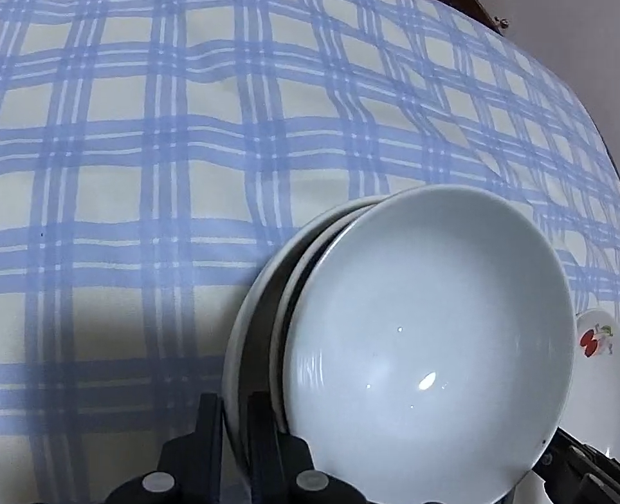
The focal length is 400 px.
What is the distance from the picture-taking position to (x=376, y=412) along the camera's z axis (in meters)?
0.134

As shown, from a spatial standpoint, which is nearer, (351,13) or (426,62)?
(351,13)

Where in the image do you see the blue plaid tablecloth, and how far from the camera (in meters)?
(64,193), 0.146 meters

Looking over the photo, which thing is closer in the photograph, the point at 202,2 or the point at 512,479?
the point at 512,479

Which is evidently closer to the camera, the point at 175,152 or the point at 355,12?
the point at 175,152

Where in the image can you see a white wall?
(598, 13)

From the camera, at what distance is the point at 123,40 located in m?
0.185

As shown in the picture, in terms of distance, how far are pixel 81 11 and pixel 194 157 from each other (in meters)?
0.137

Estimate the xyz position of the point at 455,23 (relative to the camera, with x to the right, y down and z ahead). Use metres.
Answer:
(0.153, -0.227, 0.328)

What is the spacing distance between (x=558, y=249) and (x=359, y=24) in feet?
0.718

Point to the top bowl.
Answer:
(431, 354)

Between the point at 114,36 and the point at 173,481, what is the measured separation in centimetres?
22.5

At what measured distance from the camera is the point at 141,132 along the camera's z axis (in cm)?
16.9

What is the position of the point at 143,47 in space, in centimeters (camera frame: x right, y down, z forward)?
(-8.6, -11.8, 18.7)

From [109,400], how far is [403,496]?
0.378 feet

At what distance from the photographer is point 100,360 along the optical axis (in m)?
0.129

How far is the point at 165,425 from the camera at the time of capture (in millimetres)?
131

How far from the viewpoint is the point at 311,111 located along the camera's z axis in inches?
7.82

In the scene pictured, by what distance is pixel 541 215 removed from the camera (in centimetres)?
26.7

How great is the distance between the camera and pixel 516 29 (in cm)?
124.7
